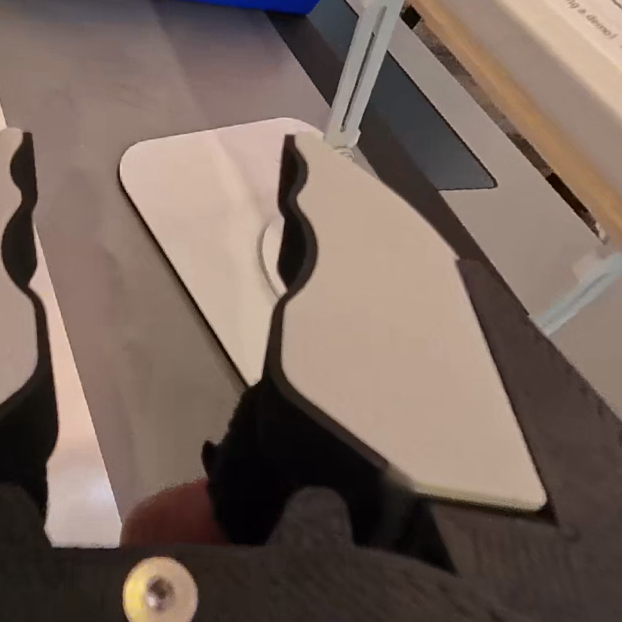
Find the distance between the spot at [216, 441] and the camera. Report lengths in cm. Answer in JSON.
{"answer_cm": 26}
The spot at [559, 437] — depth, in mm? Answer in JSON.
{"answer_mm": 81}
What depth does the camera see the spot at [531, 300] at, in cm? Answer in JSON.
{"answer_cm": 43}
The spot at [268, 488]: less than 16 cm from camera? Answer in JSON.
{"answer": false}
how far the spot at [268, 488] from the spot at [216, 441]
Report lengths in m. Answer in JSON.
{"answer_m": 0.04}
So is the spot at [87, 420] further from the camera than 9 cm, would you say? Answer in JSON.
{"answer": true}
